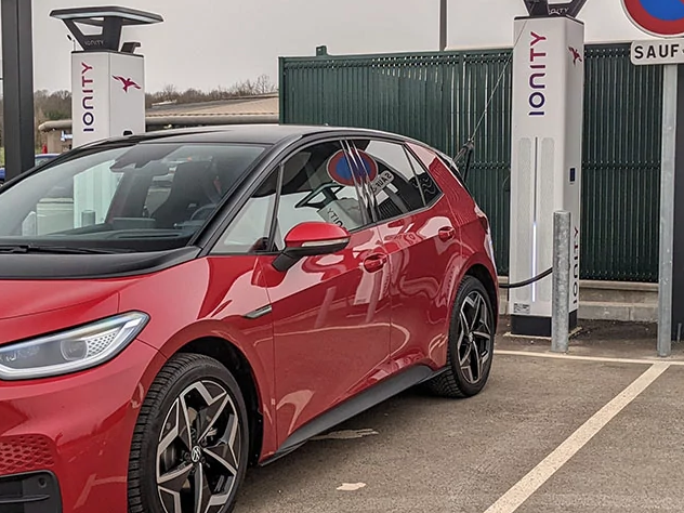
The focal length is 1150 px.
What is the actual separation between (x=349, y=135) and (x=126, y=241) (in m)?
1.70

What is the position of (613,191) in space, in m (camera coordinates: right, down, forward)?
(2.47, -0.60, 10.50)

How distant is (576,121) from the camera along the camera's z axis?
9.30m

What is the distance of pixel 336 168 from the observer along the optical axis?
5775 mm

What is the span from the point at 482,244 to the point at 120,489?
360 centimetres

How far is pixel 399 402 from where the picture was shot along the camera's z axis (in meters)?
6.81

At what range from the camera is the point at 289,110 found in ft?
38.5

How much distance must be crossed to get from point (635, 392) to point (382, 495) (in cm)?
264

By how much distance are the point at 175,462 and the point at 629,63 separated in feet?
24.1

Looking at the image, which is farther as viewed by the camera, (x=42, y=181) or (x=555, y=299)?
(x=555, y=299)

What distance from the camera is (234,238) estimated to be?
4.79 m

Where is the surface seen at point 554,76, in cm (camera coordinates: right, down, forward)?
(167, -141, 902)

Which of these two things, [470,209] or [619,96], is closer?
[470,209]

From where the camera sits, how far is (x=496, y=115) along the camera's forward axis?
10902mm

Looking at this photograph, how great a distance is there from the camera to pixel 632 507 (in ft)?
15.8

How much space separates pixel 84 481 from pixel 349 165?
2564 millimetres

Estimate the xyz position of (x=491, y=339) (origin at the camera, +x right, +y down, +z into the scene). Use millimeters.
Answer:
(929, 513, 7142)

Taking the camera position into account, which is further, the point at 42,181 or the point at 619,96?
the point at 619,96

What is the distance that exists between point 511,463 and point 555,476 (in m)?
0.27

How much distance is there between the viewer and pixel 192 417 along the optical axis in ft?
14.0

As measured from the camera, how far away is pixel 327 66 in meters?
11.6

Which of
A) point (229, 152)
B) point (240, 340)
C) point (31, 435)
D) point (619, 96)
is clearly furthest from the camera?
point (619, 96)

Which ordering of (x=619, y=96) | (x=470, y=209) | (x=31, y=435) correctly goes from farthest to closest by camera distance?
(x=619, y=96)
(x=470, y=209)
(x=31, y=435)
